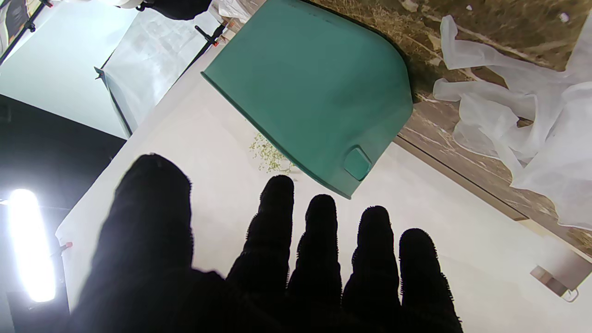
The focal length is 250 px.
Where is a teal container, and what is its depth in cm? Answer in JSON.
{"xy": [307, 72], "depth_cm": 25.3}
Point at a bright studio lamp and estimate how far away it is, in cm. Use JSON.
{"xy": [25, 222], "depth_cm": 183.7}
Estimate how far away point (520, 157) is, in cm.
19.9
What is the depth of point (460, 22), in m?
0.17
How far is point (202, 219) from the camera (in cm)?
76.8
